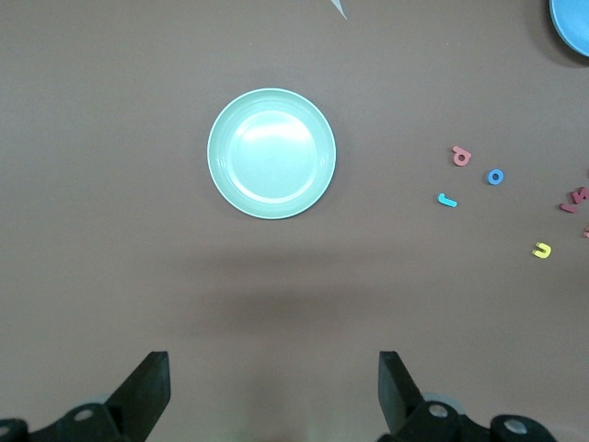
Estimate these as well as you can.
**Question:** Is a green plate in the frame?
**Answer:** Yes.

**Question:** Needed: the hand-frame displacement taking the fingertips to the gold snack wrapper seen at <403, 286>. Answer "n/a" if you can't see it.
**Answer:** n/a

